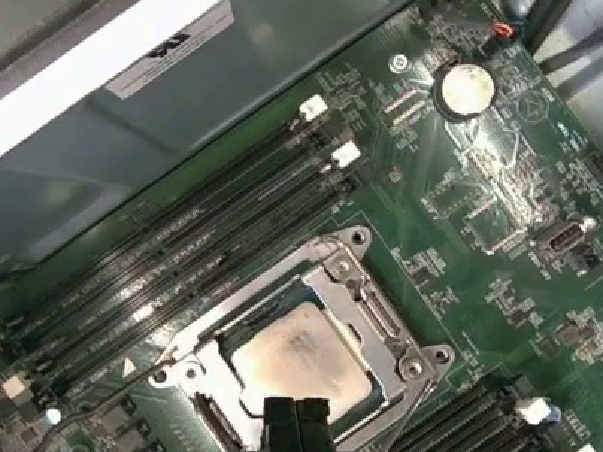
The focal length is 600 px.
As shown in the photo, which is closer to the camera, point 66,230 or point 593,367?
point 66,230

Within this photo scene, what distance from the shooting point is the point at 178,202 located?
22.6 cm

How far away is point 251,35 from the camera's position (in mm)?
144

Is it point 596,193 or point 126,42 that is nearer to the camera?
point 126,42

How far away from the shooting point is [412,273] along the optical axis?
0.233m

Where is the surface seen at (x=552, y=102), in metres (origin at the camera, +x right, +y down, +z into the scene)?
(0.098, -0.048, 0.235)

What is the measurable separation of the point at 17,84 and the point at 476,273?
19.2 cm

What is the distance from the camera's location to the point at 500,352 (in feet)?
0.773

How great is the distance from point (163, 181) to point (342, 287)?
0.262ft

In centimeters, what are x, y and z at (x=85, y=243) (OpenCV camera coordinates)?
(-8.4, 0.7, 22.5)

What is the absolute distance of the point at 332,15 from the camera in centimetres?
18.1

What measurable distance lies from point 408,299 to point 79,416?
0.444 feet

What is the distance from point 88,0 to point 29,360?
0.178 metres

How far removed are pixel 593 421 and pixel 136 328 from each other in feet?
0.589

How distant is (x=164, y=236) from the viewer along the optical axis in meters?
0.227

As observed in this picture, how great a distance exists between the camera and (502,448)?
23.1 cm

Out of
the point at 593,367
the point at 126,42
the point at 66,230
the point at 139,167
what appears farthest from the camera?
the point at 593,367

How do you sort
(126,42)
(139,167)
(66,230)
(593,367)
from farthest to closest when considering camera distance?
(593,367) → (66,230) → (139,167) → (126,42)

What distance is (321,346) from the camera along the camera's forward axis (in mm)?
224

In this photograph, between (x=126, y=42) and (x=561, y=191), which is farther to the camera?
(x=561, y=191)

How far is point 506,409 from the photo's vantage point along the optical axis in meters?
0.227

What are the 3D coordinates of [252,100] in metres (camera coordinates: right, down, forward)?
(-0.018, -0.047, 0.218)

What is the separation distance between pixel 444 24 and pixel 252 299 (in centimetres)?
13.0
